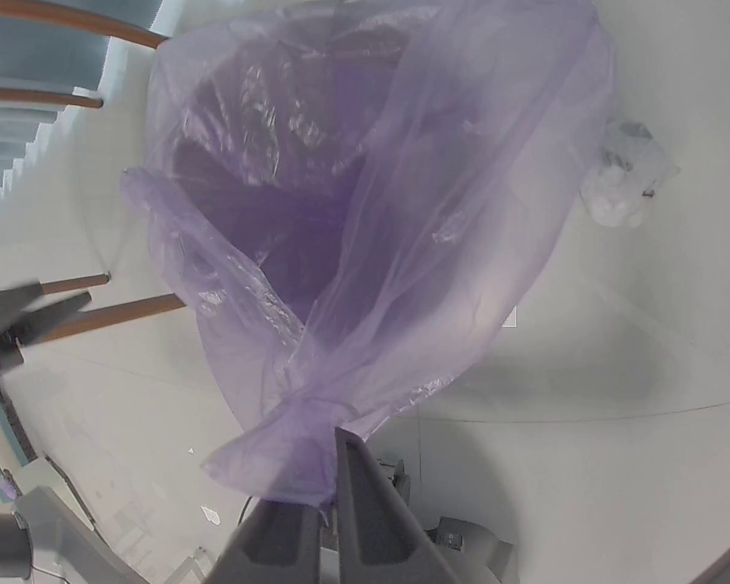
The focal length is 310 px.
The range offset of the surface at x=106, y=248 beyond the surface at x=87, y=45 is 22.1 cm.
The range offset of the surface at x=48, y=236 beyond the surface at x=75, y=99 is 25.8 cm.
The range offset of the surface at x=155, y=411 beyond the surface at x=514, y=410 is 27.2 cm.
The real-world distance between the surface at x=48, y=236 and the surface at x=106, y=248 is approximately 41.1 cm.
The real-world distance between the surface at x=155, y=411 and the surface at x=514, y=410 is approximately 80.0 cm.
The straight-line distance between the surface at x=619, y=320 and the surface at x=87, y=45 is 103.6 cm.
